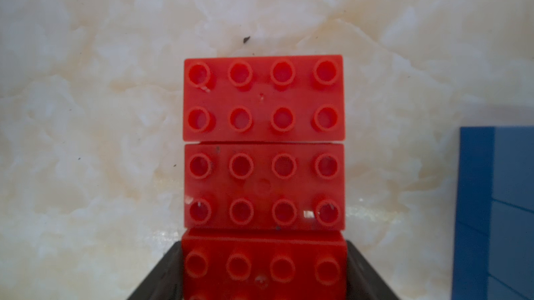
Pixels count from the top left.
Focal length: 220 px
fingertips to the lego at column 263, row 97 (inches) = 2.5
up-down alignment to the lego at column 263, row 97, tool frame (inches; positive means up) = 2.4
